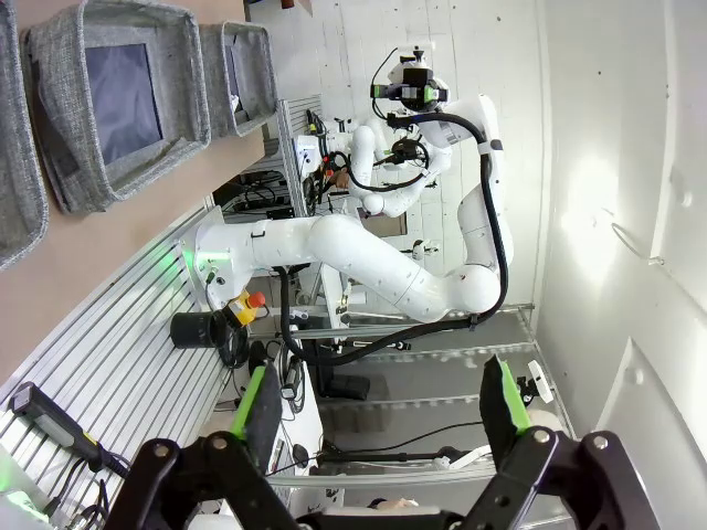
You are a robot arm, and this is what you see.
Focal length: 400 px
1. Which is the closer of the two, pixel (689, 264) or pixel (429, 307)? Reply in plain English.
Closer: pixel (429, 307)
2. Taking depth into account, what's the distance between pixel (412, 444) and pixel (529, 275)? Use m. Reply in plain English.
That's roughly 2.0 m.
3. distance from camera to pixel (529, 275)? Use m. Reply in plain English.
Roughly 3.8 m.
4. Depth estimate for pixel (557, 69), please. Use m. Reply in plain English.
Close to 2.7 m.
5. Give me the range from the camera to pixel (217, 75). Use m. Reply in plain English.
Somewhere near 0.6 m.
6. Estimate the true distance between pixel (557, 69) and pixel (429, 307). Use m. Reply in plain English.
Just about 3.0 m.
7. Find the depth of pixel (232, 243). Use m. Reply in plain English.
That's 0.9 m.
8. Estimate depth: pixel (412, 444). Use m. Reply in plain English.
I'd estimate 2.9 m.
